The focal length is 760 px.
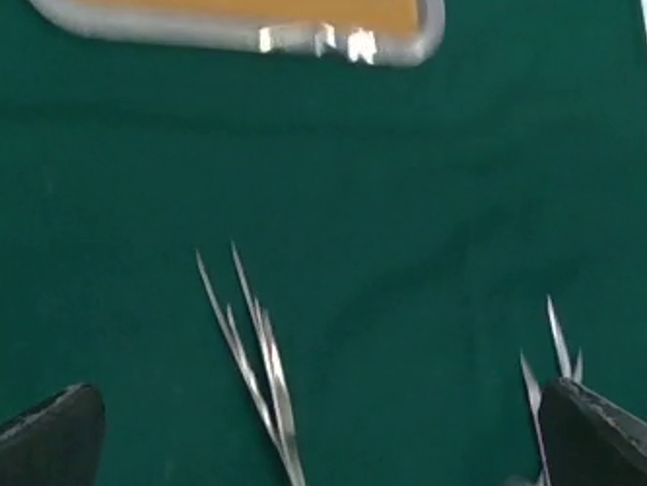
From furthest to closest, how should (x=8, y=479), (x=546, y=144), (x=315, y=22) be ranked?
(x=546, y=144)
(x=315, y=22)
(x=8, y=479)

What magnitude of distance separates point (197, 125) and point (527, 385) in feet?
0.85

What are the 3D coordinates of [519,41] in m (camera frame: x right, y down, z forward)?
(0.139, -0.142, 0.531)

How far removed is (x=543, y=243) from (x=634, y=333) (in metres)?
0.10

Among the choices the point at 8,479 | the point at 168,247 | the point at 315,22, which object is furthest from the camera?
the point at 315,22

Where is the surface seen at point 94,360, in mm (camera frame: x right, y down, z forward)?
(-113, 58, 378)

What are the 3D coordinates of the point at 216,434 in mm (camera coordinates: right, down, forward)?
(-55, 99, 393)

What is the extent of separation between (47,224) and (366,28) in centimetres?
22.7

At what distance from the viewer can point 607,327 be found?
514mm

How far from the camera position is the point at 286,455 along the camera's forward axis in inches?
15.73

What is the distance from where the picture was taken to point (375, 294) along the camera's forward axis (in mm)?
446

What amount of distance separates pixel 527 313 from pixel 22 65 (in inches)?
13.02

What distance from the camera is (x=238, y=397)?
1.316 ft

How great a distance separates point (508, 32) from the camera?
0.53 m

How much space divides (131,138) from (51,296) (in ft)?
0.30

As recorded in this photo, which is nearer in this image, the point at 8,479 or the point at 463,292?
the point at 8,479

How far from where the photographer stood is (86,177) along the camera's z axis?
0.39m

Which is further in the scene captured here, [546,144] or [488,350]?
[546,144]

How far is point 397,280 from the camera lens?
1.492ft

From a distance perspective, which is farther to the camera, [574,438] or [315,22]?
[315,22]

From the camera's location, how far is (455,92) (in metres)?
0.50

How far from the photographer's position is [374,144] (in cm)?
46.7

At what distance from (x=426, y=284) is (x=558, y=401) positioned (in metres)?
0.33
